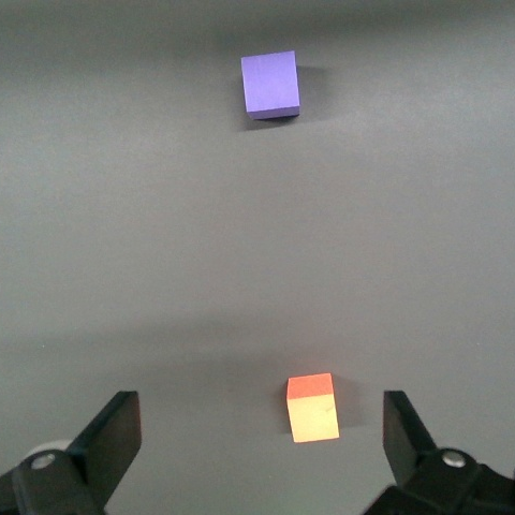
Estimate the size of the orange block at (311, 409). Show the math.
True span: about 8.5 cm
Edges: (307, 375), (316, 440)
Span in pixels = sqrt((316 - 307)^2 + (440 - 375)^2) = 66 px
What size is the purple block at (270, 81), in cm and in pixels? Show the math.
True span: about 6.8 cm
Edges: (267, 54), (274, 117)
Span in pixels = sqrt((274 - 267)^2 + (117 - 54)^2) = 63 px
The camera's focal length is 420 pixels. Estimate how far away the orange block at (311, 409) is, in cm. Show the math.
Depth = focal length * true span / span in pixels = 420 * 8.5 / 66 = 54.1 cm
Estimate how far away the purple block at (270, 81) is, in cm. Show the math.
Depth = focal length * true span / span in pixels = 420 * 6.8 / 63 = 45.3 cm
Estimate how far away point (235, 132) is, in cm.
53.7
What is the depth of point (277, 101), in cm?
46.8
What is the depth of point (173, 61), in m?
0.53
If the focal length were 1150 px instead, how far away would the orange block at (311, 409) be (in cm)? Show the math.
Depth = focal length * true span / span in pixels = 1150 * 8.5 / 66 = 148.1 cm
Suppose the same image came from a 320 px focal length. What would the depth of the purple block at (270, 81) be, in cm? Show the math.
Depth = focal length * true span / span in pixels = 320 * 6.8 / 63 = 34.5 cm
